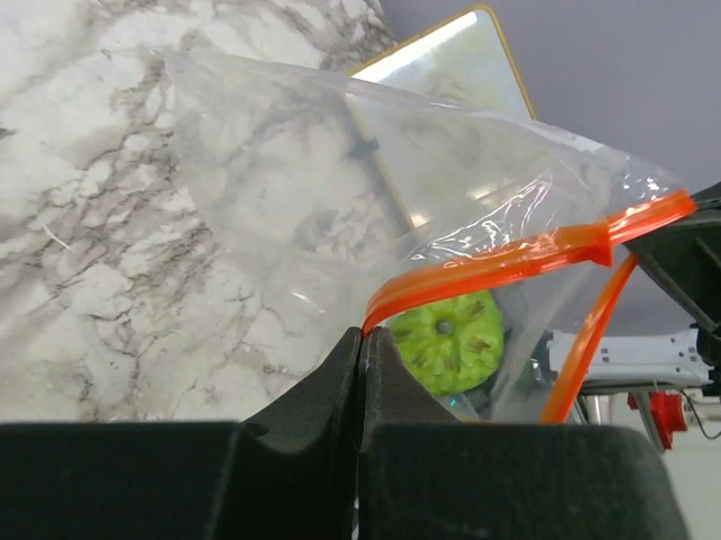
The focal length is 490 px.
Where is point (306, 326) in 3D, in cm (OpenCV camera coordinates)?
(-5.3, 5.8, 49.6)

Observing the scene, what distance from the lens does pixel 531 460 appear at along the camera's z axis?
0.103 feet

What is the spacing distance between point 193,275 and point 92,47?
0.192 meters

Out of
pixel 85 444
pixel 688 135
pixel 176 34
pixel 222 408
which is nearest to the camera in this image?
pixel 85 444

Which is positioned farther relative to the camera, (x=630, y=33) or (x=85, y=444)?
(x=630, y=33)

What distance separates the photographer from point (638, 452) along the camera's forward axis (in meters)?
0.032

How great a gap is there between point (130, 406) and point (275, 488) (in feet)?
1.182

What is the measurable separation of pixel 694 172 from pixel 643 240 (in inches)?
22.39

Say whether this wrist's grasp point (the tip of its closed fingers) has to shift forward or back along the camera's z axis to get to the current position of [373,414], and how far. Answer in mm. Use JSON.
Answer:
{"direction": "back", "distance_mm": 69}

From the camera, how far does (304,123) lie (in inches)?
20.30

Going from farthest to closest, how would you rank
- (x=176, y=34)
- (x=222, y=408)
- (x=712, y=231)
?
(x=176, y=34)
(x=222, y=408)
(x=712, y=231)

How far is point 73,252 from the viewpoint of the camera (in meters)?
0.352

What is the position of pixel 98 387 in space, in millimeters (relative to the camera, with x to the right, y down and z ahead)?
(-181, 82, 345)

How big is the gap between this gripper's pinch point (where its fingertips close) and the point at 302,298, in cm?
35.5

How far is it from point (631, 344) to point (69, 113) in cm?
58.8

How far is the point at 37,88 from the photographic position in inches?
14.03

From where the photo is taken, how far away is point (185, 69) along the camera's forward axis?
447 millimetres

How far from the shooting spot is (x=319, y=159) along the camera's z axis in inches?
20.42

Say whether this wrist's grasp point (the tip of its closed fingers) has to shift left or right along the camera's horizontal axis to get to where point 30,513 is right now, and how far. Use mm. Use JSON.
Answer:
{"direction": "left", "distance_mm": 22}

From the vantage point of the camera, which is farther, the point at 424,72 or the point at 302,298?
the point at 424,72

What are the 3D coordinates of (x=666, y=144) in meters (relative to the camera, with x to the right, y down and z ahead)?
(0.425, -0.174, 0.651)

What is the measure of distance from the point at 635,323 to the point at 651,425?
29.18 inches

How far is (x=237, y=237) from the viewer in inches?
17.90

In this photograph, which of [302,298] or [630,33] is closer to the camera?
[302,298]

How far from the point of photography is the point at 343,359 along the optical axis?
0.113 m

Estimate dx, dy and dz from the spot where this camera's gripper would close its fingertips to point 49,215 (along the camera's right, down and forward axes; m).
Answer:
(-0.214, -0.058, 0.196)

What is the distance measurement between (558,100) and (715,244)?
551 mm
